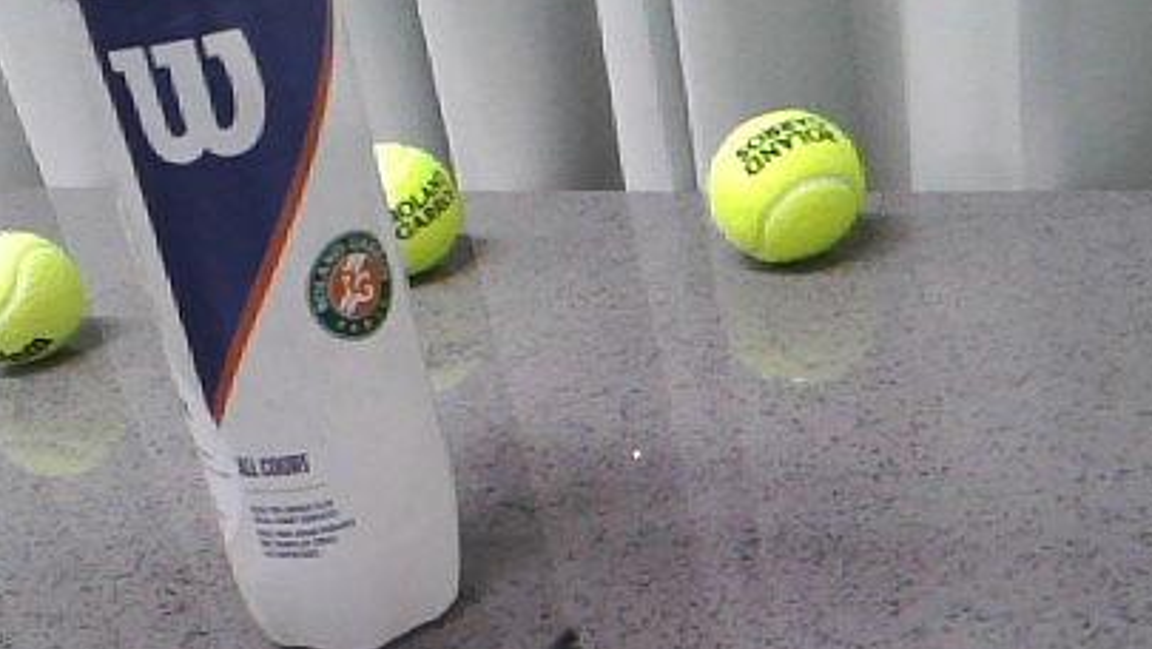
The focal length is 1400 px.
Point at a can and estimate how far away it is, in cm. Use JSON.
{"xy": [246, 177], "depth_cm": 34.3}
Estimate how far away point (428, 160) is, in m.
0.685
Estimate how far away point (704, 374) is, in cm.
55.5
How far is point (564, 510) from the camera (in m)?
0.481
